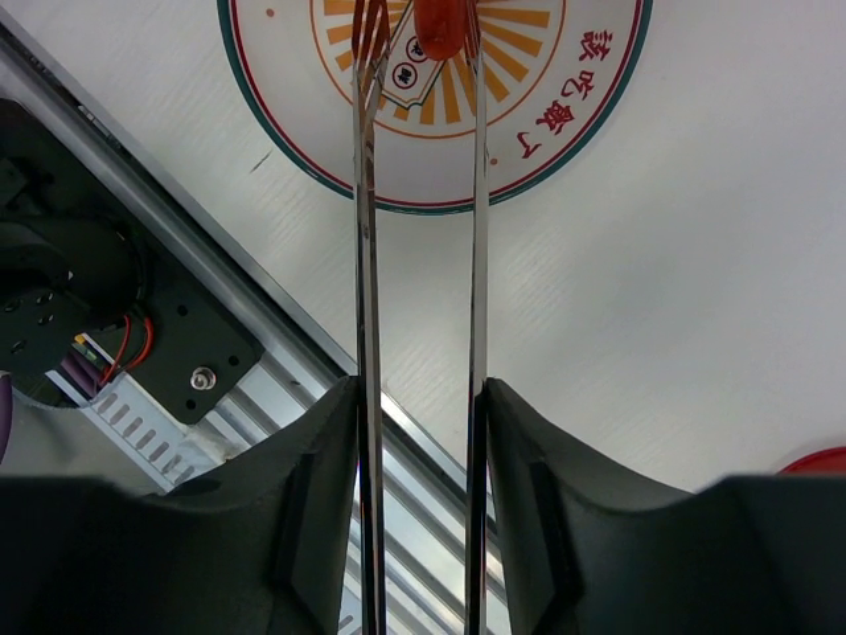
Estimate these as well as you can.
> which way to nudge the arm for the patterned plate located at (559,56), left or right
Right, judging by the image.
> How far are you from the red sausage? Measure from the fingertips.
Close to 17.3 cm.
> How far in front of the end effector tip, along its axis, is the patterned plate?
I'd say 18.0 cm.
